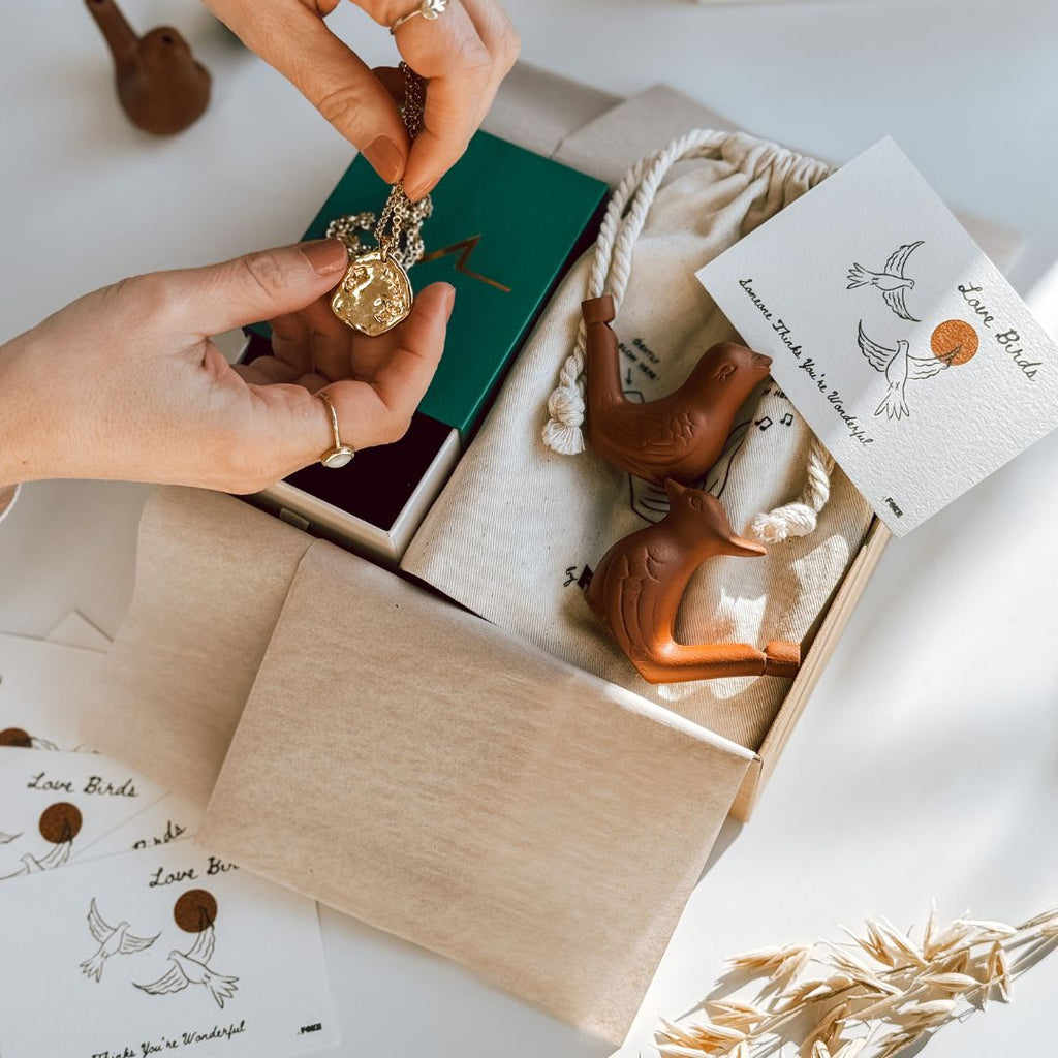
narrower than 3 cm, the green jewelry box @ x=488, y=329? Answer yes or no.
No
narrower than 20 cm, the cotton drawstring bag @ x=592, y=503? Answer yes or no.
Yes
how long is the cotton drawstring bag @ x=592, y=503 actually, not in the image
18.4 cm
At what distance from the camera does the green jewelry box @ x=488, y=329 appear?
54.1 cm
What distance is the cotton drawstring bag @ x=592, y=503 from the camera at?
53.6 cm
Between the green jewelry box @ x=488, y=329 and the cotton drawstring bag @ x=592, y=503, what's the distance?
7.0 cm
